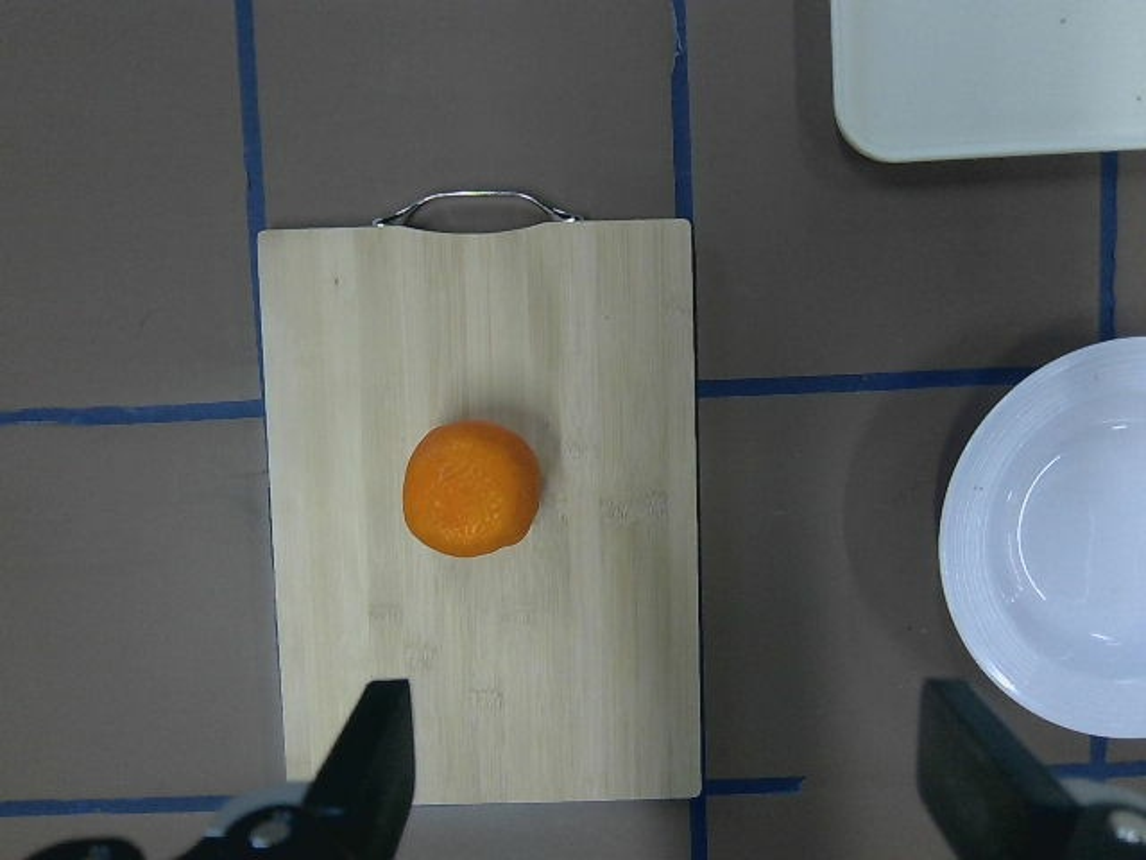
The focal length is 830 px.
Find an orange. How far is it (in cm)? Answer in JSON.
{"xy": [471, 488], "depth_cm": 41.3}
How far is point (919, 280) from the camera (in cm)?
46.8
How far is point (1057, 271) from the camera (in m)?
0.47
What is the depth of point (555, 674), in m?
0.48
